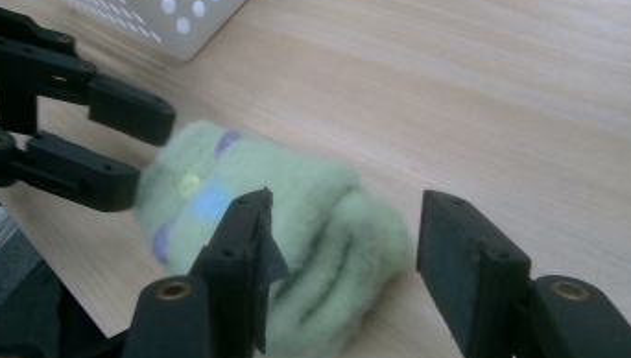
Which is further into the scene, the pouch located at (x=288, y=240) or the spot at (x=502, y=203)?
Checking the pouch located at (x=288, y=240) against the spot at (x=502, y=203), the farther from the camera turns out to be the spot at (x=502, y=203).

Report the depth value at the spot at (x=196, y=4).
The photo places the spot at (x=196, y=4) at a depth of 0.250 m.

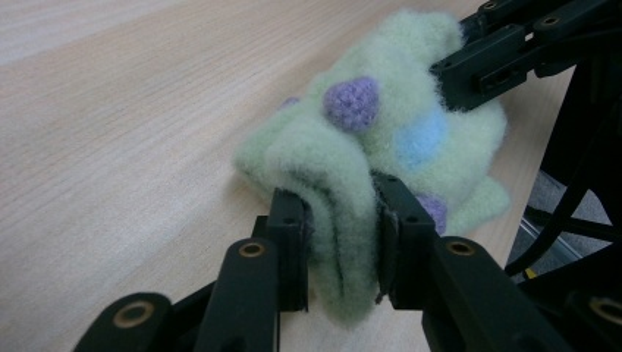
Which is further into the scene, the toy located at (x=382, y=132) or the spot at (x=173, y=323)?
Checking the toy located at (x=382, y=132) against the spot at (x=173, y=323), the farther from the camera turns out to be the toy located at (x=382, y=132).

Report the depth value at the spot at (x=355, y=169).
The photo places the spot at (x=355, y=169) at a depth of 0.083 m.

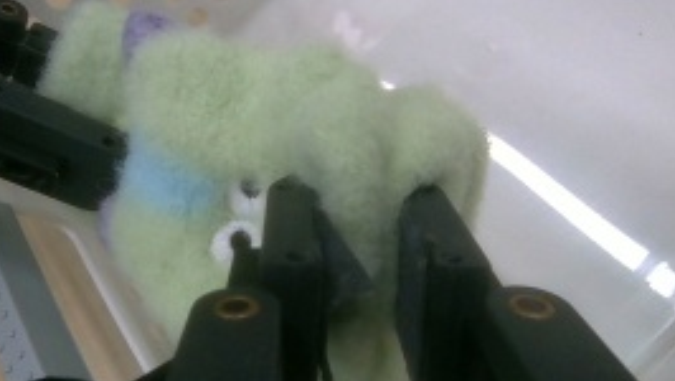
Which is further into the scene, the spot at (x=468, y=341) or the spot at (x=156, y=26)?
Checking the spot at (x=468, y=341) against the spot at (x=156, y=26), the farther from the camera turns out to be the spot at (x=156, y=26).

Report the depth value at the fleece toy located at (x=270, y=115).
The photo places the fleece toy located at (x=270, y=115) at a depth of 0.095 m.

